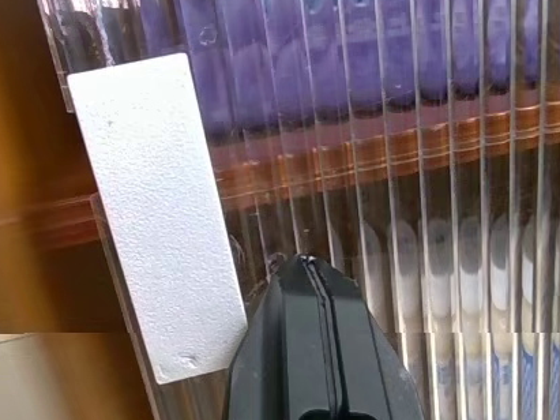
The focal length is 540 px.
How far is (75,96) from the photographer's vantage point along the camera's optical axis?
0.08 metres

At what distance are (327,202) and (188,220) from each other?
3.8 centimetres

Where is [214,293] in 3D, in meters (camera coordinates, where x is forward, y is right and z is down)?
(0.092, -0.011, 0.014)

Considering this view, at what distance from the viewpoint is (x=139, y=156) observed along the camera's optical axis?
0.09 metres

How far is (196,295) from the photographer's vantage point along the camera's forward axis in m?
0.09

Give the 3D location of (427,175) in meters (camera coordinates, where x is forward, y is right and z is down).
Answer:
(0.120, 0.033, -0.008)

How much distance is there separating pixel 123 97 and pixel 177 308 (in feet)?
0.12

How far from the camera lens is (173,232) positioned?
0.09 m

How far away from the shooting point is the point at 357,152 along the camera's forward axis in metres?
0.11

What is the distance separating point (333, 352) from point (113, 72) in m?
0.06

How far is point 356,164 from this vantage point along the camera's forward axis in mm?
114

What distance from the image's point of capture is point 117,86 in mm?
86

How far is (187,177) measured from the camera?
8.7 centimetres

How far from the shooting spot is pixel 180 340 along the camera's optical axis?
91 mm

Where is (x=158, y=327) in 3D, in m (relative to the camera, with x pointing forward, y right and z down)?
(0.090, -0.020, 0.020)
